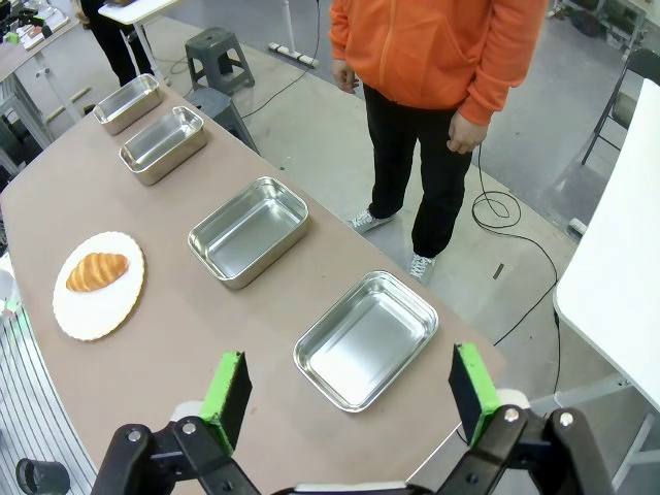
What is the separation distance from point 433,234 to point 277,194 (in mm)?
888

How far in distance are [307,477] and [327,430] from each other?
0.074 m

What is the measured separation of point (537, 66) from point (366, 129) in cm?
163.6

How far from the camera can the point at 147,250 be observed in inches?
25.09

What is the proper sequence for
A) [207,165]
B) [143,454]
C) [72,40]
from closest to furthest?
[143,454], [207,165], [72,40]

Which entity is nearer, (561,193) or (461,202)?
(461,202)

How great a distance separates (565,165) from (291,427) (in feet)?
6.908

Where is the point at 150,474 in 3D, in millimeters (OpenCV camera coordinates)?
(-49, 60, 80)

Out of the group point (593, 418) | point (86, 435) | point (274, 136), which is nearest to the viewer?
point (86, 435)

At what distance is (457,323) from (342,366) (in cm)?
18.4

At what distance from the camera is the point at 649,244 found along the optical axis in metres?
0.573

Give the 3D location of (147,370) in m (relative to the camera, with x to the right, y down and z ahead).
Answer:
(-0.292, 0.184, 0.527)

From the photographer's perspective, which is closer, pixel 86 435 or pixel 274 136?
pixel 86 435

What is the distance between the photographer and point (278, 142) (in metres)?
2.034

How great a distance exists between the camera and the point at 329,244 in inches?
24.23

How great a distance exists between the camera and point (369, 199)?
178.7 centimetres

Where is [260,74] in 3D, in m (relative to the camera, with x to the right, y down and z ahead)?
(-0.497, -1.282, 2.391)

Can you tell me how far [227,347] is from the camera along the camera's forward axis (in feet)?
1.778

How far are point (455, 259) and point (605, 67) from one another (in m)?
2.703

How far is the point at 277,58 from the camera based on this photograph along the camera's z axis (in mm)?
2489

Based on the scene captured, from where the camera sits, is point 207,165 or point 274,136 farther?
point 274,136

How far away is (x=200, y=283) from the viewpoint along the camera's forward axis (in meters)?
0.597

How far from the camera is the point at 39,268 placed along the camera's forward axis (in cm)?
63.9
